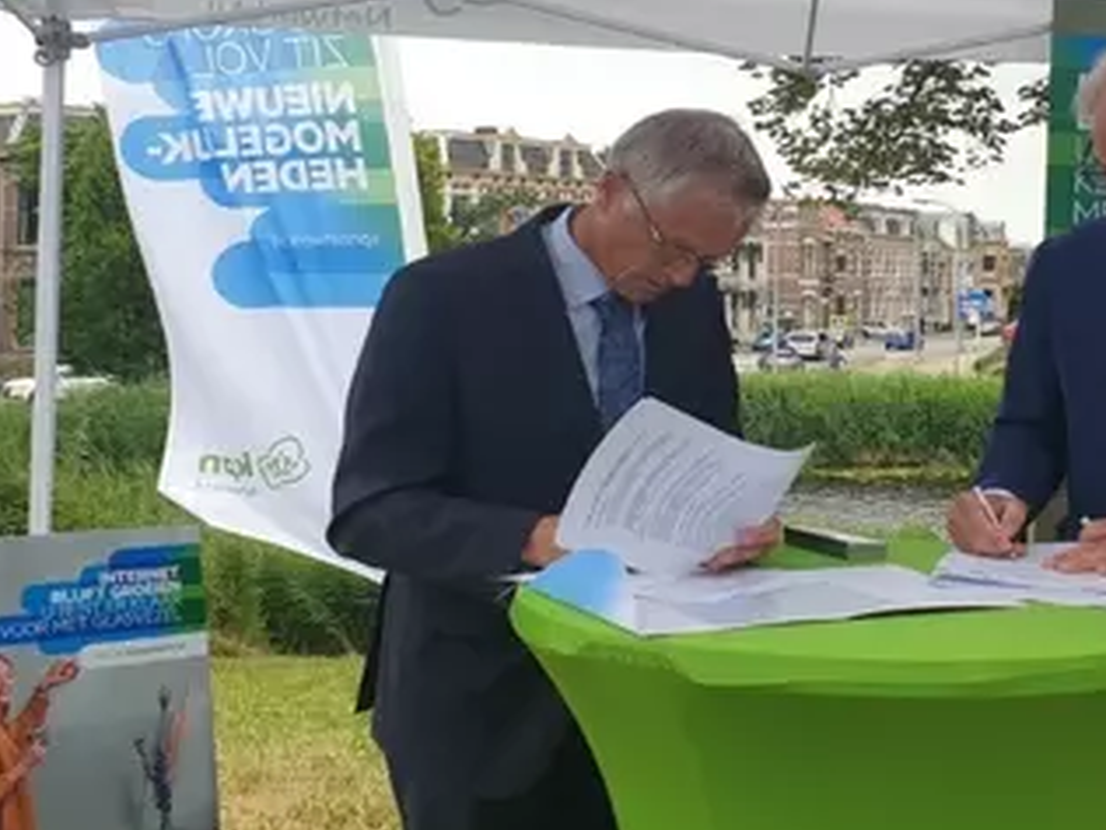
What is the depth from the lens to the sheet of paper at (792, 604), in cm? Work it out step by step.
Opposite edges: (615, 617), (1010, 594)
Real size across the line of sight ≈ 34.7 cm
Apparent size = √((1010 − 615)² + (617 − 594)²) = 396 px
Focal length ≈ 2030 px
Distance from the camera = focal length × real size / apparent size = 2030 × 34.7 / 396 = 177.9 cm
